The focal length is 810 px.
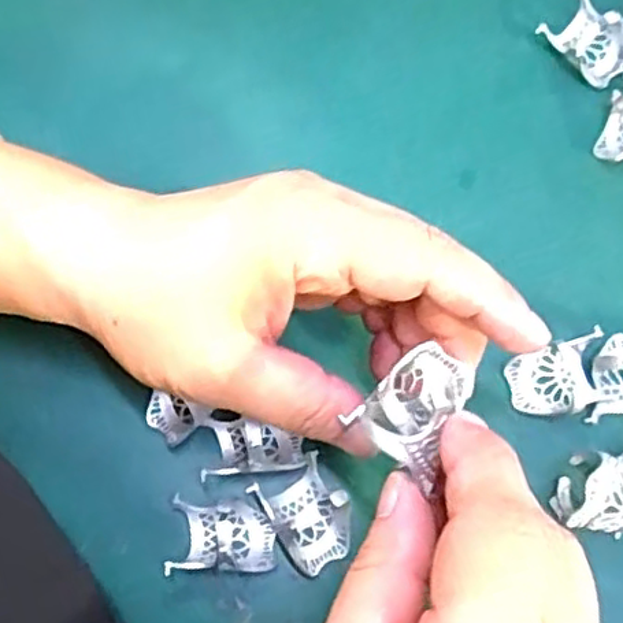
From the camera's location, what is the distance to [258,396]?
8.94 inches

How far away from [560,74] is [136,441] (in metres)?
0.216

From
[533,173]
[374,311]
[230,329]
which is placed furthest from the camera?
[533,173]

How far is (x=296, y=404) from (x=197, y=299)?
0.041 meters

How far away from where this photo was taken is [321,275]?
0.215 meters

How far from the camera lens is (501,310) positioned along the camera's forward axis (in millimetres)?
214

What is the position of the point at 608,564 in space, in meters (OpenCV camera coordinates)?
(0.099, 0.084, 0.268)

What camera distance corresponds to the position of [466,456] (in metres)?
0.190

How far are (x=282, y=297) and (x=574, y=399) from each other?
0.396ft

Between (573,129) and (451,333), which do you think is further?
(573,129)

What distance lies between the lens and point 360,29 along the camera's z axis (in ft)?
1.066

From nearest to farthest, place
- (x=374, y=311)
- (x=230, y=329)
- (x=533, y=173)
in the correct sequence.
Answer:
(x=230, y=329) → (x=374, y=311) → (x=533, y=173)

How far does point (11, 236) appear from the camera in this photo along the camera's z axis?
0.228 m

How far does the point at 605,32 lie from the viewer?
320 mm

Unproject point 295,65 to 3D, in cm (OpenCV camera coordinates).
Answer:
(-0.6, -9.7, 32.2)

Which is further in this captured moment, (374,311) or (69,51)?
(69,51)

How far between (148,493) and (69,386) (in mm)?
46

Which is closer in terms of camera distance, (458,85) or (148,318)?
(148,318)

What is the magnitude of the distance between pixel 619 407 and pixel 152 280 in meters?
0.168

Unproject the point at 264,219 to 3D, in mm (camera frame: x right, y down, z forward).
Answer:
(-12, -25, 218)

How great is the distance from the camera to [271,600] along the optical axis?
0.862ft

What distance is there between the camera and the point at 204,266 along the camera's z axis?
0.218 metres

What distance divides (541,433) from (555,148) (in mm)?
112
